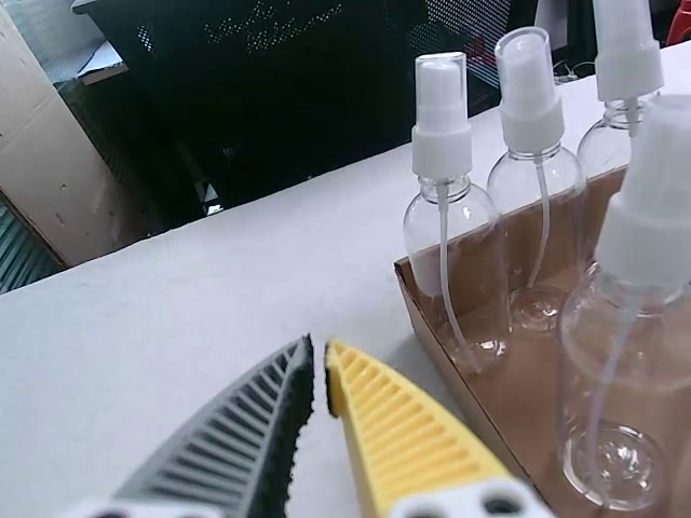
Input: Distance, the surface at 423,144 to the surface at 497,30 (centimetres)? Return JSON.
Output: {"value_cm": 46.8}
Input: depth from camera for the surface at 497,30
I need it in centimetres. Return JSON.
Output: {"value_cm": 57.1}
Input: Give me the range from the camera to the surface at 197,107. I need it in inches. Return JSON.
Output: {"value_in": 22.7}
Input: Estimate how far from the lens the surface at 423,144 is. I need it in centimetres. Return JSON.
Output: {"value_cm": 18.6}
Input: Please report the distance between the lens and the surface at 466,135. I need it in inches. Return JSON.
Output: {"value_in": 7.2}
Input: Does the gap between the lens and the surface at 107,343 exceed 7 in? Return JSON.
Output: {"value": true}
